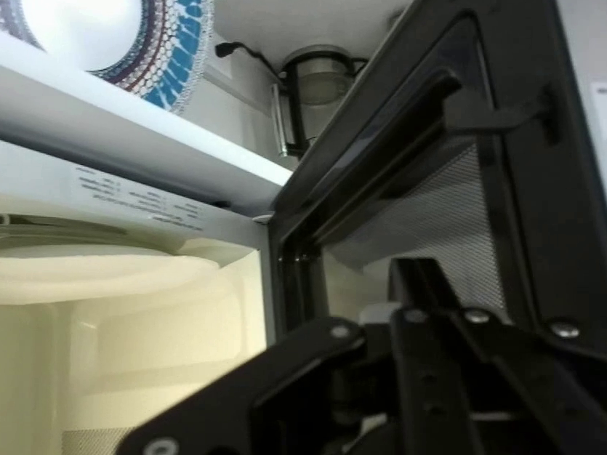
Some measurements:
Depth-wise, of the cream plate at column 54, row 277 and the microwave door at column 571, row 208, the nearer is the microwave door.
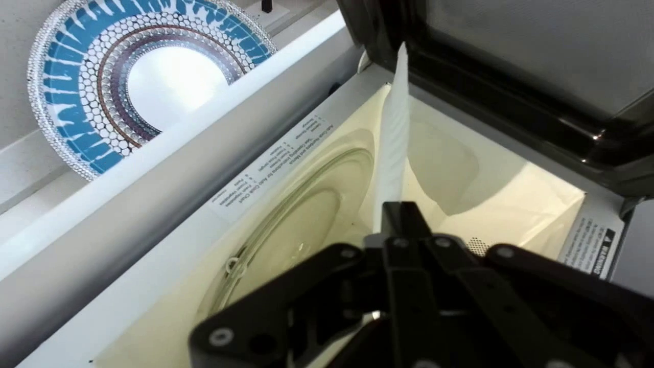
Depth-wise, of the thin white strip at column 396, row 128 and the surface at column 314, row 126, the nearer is the thin white strip at column 396, row 128.
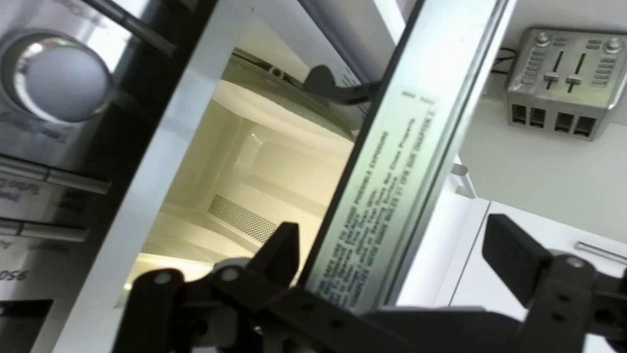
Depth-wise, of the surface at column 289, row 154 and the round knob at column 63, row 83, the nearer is the round knob at column 63, row 83.
